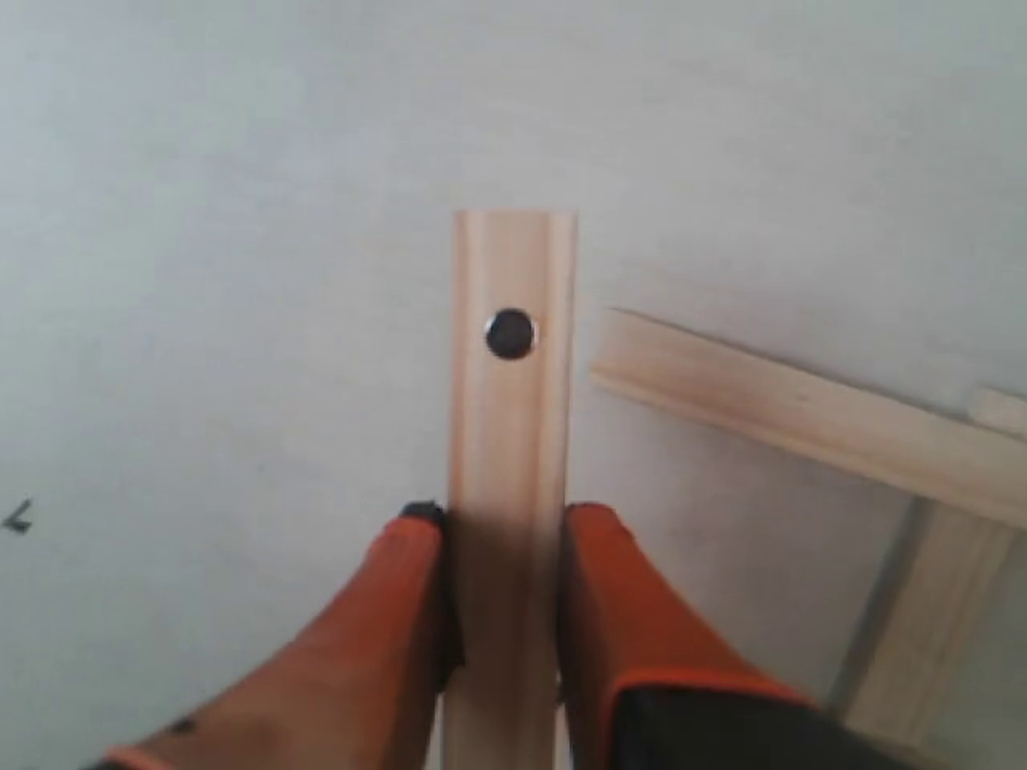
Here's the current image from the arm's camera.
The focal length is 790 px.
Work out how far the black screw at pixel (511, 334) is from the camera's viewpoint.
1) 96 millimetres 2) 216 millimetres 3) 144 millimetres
1)
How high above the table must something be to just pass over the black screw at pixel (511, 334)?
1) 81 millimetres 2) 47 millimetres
1)
